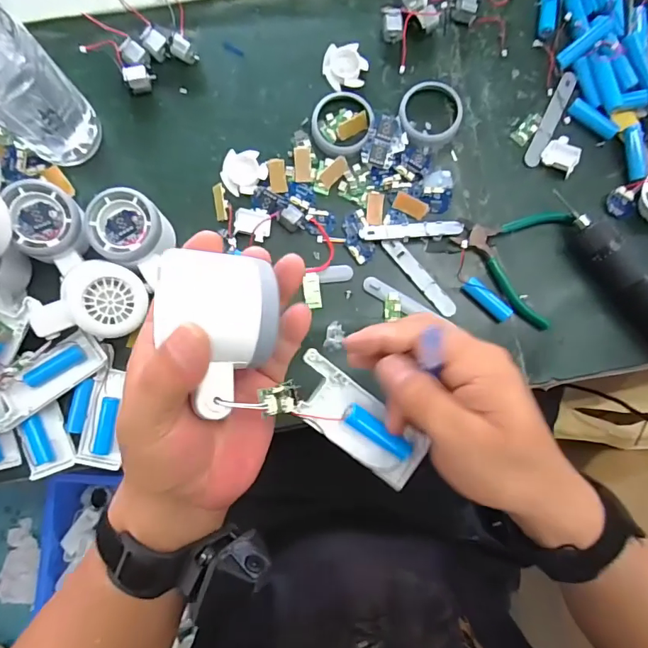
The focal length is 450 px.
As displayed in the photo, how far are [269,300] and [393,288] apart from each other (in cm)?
21.5

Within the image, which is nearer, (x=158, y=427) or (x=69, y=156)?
(x=158, y=427)

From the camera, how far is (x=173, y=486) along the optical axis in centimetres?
22.3

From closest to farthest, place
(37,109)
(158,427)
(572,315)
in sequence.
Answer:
(158,427), (37,109), (572,315)

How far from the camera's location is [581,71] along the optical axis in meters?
0.44

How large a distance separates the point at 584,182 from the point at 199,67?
0.38 metres

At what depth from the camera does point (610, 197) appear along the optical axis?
1.398ft

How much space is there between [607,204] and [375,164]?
8.74 inches

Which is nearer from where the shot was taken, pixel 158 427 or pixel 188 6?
pixel 158 427

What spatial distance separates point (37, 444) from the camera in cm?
38.7

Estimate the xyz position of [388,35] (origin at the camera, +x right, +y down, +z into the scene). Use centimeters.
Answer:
(6.1, -26.5, 44.2)

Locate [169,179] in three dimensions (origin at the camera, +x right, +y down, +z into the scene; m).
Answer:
(-0.143, -0.131, 0.436)

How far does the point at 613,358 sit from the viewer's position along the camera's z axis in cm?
41.1

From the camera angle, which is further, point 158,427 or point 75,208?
point 75,208

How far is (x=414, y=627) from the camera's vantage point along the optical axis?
0.920 feet

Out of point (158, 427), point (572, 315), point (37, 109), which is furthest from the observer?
point (572, 315)

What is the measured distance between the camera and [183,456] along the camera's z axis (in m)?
0.23

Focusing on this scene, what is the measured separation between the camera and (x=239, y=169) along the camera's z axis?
1.395ft

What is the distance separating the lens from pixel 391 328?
0.25m

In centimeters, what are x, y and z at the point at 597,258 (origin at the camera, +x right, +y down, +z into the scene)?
(24.5, -5.7, 40.0)

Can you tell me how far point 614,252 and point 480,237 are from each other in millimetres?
114

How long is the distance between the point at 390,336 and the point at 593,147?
0.34 meters

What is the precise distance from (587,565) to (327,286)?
0.945ft
